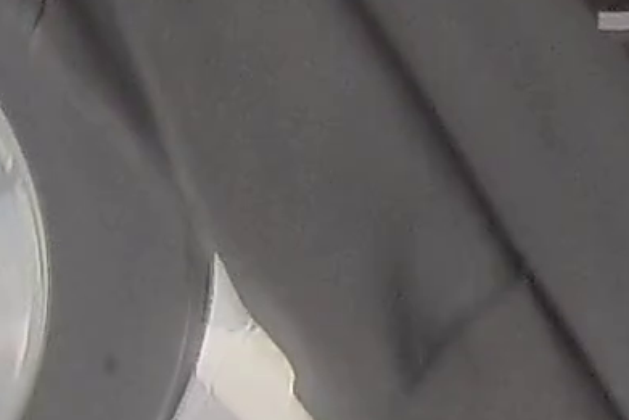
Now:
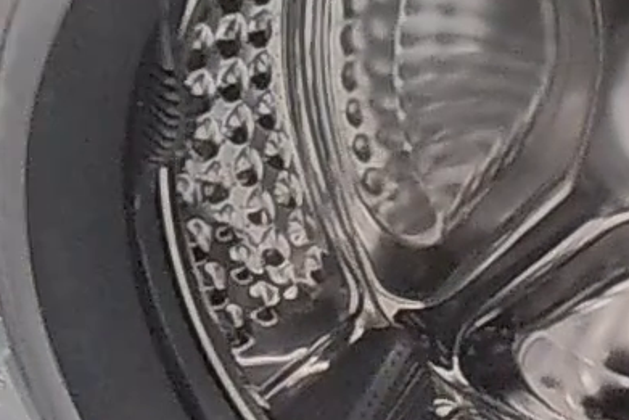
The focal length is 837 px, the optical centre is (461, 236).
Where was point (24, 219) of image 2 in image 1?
out of view
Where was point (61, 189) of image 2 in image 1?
out of view
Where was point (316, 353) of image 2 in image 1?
out of view
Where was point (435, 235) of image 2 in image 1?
out of view
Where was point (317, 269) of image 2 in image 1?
out of view
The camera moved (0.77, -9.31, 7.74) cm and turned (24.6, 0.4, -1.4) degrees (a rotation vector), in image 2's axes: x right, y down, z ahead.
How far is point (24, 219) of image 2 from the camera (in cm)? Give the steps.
In image 1: out of view, so can't triangulate
Estimated depth ~ 24.4 cm
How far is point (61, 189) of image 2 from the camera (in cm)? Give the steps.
In image 1: out of view, so can't triangulate
Estimated depth ~ 25.2 cm
